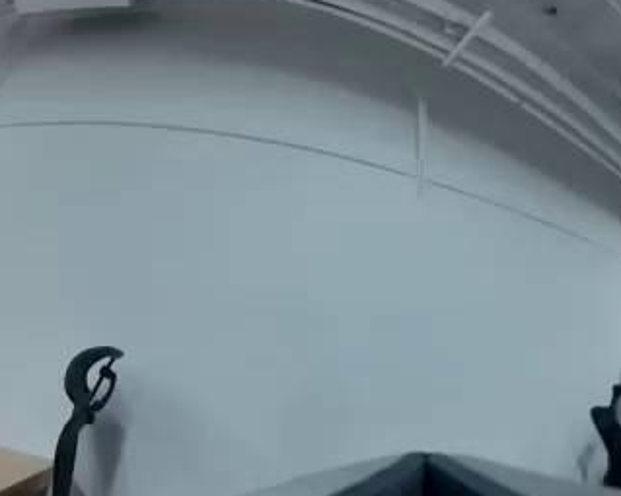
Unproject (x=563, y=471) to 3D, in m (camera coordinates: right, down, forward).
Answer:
(1.415, 1.312, 0.958)

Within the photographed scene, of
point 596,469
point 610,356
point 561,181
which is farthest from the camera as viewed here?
point 561,181

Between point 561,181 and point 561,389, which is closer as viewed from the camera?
point 561,389

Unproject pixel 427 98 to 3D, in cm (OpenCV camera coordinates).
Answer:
(70.8, -103.8, 182.1)

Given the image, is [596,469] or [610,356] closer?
[596,469]

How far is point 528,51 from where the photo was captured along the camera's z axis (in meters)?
1.192

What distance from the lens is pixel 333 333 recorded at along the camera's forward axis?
1170mm

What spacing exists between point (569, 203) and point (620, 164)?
21.83 inches

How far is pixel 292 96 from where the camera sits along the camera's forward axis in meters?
1.615

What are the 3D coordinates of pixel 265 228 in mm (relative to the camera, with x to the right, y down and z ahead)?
(-189, -83, 1308)

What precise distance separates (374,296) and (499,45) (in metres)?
1.465

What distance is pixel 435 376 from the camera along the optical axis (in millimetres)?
1139

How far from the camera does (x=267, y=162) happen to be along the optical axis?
1.431m

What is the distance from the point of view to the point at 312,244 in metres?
1.308

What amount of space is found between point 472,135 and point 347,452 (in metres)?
2.022

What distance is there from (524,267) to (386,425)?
4.087 ft

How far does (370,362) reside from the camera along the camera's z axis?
1.139 m

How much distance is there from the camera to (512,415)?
3.572 ft

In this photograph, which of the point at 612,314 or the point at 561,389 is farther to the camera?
the point at 612,314

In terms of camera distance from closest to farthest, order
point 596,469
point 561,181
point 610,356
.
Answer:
point 596,469 < point 610,356 < point 561,181

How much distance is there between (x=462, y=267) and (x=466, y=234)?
0.684ft

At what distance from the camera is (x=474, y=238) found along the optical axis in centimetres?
145.3

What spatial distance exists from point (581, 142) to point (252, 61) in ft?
7.258
